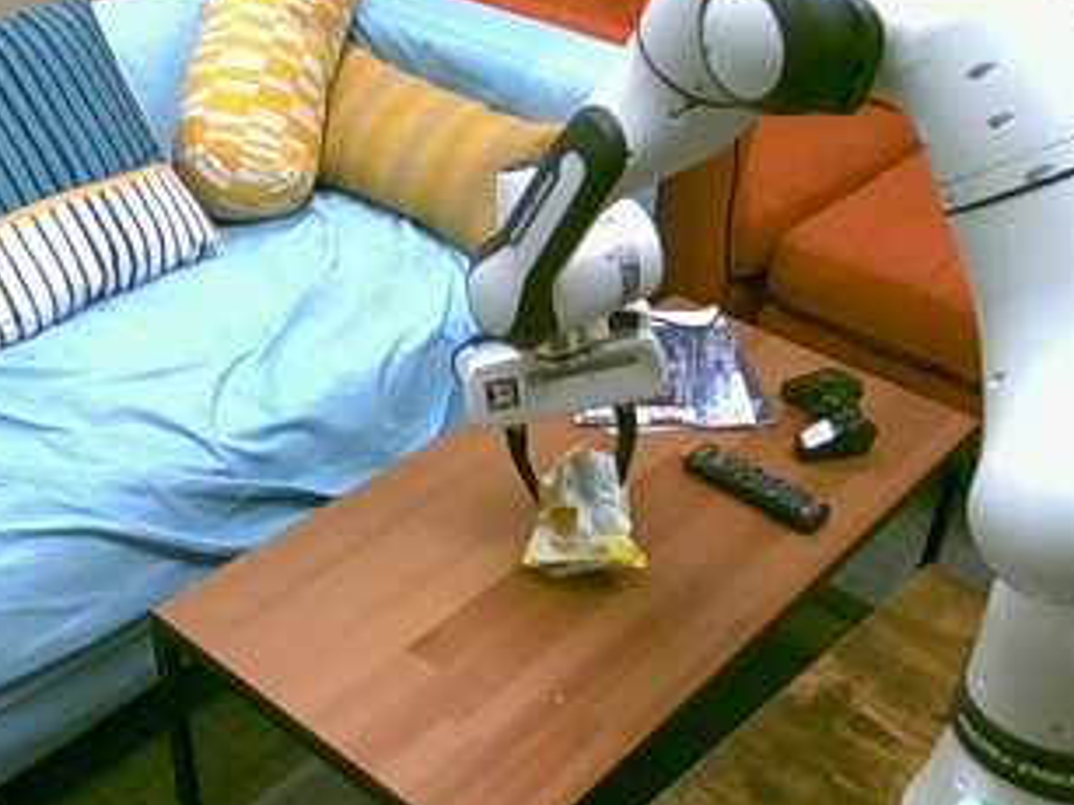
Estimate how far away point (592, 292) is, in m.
1.16
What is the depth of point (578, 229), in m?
1.06
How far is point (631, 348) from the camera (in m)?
1.32
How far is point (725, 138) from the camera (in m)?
1.01
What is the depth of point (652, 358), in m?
1.33
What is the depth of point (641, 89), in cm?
99.5
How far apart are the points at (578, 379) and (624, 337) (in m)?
0.06
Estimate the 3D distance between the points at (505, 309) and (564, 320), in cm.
5.1
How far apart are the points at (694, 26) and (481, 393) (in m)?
0.47
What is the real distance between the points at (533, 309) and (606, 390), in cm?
23.3
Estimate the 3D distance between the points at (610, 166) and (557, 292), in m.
0.14
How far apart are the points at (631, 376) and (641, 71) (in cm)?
39.8
